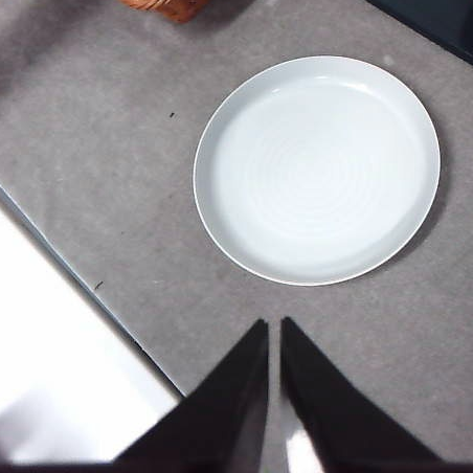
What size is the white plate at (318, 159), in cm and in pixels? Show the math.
Actual size ≈ 18.6 cm
Opposite edges: (194, 171), (438, 171)
Size in pixels = 438 − 194 = 244 px
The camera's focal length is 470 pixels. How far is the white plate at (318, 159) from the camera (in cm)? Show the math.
Distance from the camera = focal length × actual size ÷ size in pixels = 470 × 18.6 ÷ 244 = 35.8 cm
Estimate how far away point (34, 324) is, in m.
0.39
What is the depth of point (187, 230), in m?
0.38
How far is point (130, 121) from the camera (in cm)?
42.6
